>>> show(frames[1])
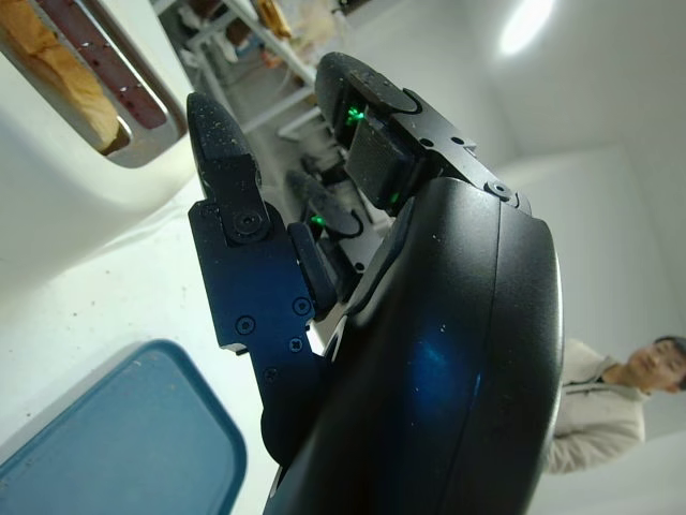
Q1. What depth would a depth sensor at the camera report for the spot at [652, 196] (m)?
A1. 2.63 meters

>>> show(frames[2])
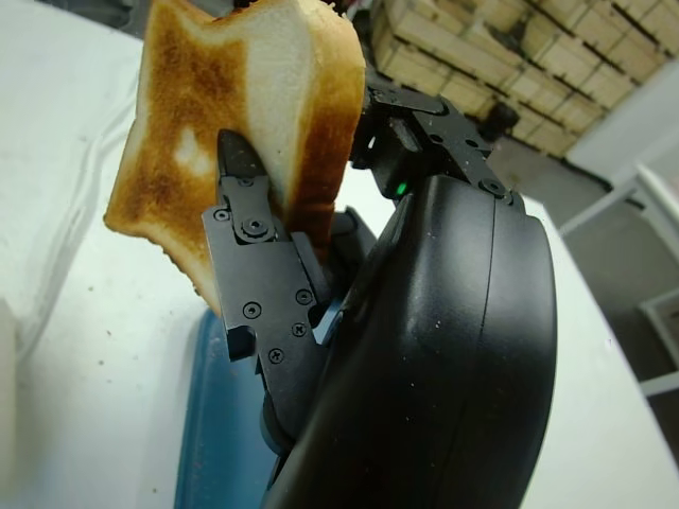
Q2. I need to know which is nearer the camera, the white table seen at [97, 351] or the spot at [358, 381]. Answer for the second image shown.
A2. the spot at [358, 381]

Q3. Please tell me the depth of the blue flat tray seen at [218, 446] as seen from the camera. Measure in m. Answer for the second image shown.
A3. 0.18 meters

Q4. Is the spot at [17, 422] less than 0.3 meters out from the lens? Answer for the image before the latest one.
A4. yes

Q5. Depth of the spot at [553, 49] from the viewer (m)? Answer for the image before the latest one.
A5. 2.76 meters

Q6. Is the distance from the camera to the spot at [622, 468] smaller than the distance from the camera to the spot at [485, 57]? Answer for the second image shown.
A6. yes

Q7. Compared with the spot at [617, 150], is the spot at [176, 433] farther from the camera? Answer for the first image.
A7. no

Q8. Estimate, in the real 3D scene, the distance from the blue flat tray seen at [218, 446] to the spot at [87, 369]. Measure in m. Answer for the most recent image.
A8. 0.08 meters

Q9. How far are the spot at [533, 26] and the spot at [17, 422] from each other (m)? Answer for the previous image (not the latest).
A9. 3.89 meters

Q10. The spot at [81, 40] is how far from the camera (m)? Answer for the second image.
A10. 0.33 meters

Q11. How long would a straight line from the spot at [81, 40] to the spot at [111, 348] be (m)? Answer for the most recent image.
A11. 0.34 meters

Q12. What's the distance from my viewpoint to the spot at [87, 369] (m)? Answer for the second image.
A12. 0.18 meters

